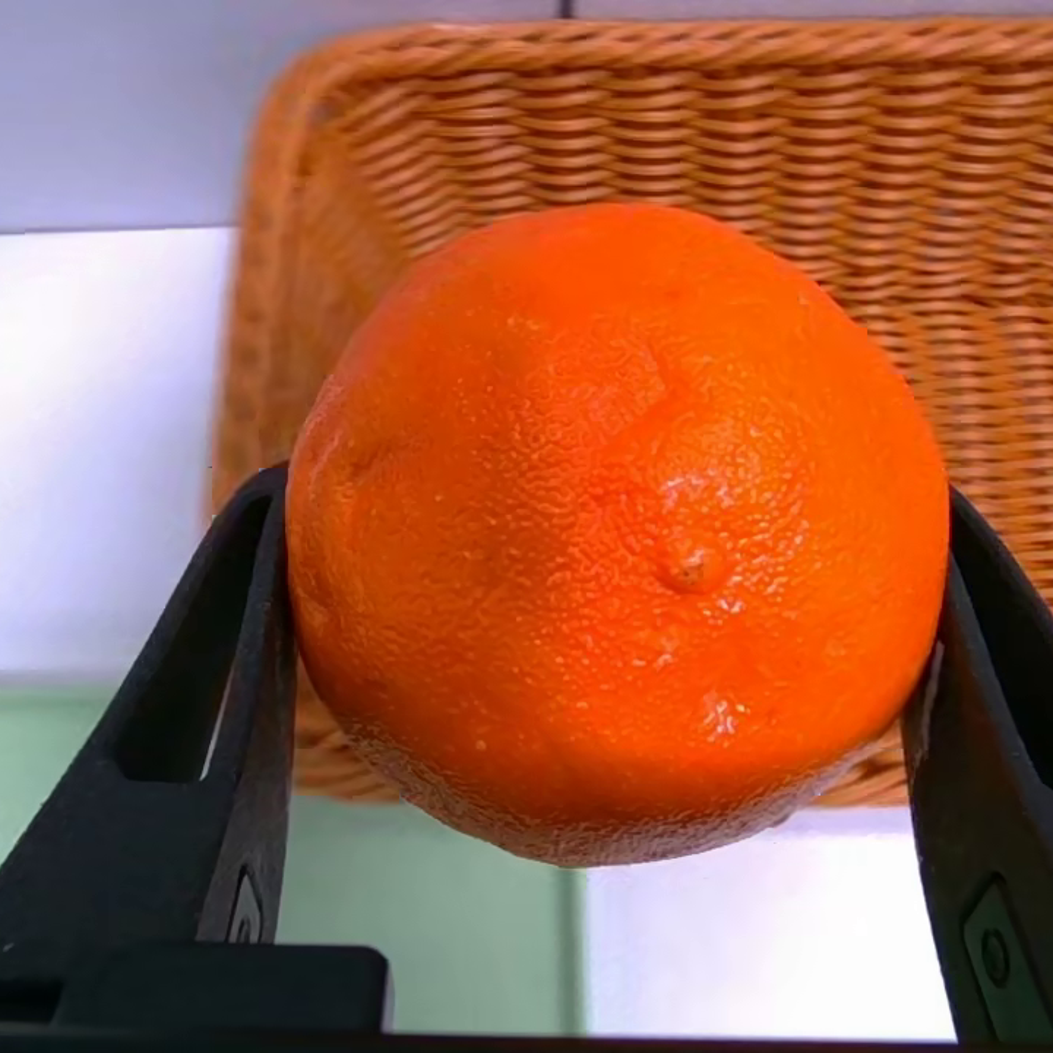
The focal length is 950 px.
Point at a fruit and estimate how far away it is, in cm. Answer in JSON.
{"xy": [619, 484], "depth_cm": 7.8}
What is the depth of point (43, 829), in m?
0.07
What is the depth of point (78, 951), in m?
0.07
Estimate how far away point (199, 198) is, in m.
0.33
